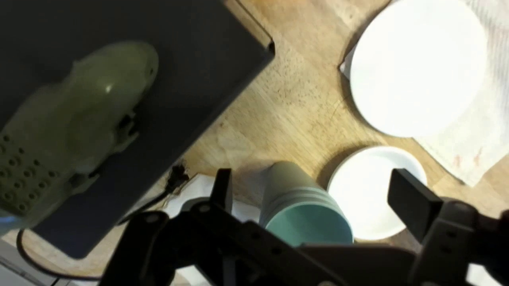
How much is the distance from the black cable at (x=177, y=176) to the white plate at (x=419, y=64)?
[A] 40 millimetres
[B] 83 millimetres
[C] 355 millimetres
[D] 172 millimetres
C
